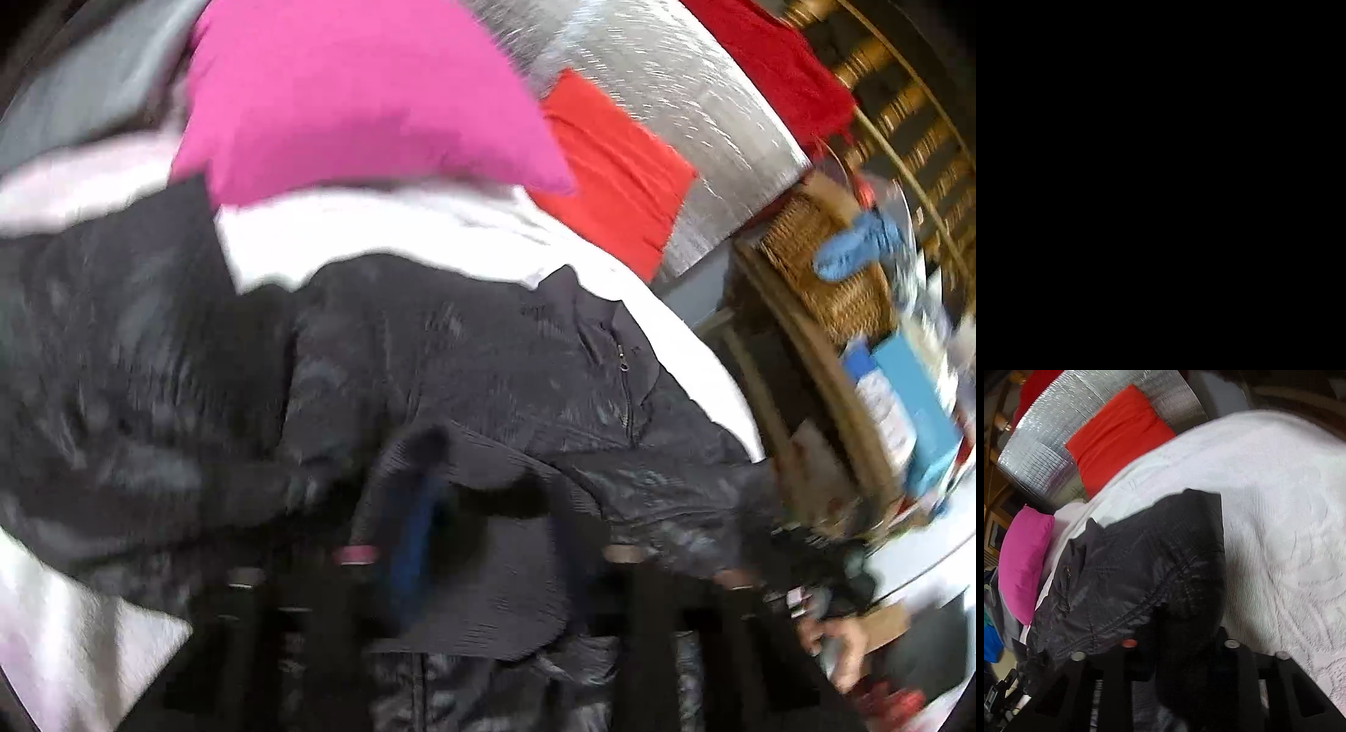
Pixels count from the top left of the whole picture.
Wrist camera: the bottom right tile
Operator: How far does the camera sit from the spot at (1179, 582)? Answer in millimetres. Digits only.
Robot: 114
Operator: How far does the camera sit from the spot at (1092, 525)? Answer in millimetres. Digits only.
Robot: 313
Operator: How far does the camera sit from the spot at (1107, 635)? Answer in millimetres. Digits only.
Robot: 138
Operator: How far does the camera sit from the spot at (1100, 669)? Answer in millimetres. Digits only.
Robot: 62
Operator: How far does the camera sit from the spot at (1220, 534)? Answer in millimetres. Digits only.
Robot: 119
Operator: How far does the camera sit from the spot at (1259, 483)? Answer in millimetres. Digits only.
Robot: 165
